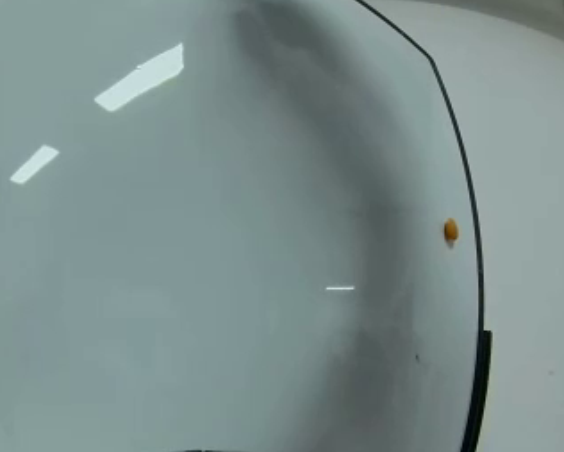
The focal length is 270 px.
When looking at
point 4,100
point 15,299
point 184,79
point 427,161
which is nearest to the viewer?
point 15,299

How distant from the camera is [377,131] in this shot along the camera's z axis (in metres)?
0.33

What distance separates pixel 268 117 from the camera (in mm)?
242

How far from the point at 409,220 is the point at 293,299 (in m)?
0.19

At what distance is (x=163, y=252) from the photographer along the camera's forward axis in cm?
15.8

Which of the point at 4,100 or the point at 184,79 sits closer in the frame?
the point at 4,100

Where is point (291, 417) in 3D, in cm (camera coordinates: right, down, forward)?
(1.4, 13.9, 16.9)

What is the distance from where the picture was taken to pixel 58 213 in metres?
0.13

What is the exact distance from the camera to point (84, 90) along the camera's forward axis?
166 millimetres

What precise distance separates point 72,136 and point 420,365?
382 mm

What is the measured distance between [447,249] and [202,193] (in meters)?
0.33

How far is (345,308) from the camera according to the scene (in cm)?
22.4

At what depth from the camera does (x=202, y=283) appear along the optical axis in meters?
0.17

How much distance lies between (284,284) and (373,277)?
101mm

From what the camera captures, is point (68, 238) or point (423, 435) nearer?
point (68, 238)

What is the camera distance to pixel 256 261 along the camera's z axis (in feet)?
0.63

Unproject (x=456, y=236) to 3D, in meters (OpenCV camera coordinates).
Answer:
(0.243, 0.002, 0.373)

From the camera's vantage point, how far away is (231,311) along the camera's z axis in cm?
16.9

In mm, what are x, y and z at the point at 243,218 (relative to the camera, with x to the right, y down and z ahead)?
(-27, -6, 196)

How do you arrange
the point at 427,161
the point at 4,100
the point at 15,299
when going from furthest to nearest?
1. the point at 427,161
2. the point at 4,100
3. the point at 15,299

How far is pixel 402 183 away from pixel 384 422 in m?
0.26

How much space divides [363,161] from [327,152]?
0.05 metres

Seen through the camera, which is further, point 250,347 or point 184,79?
point 184,79
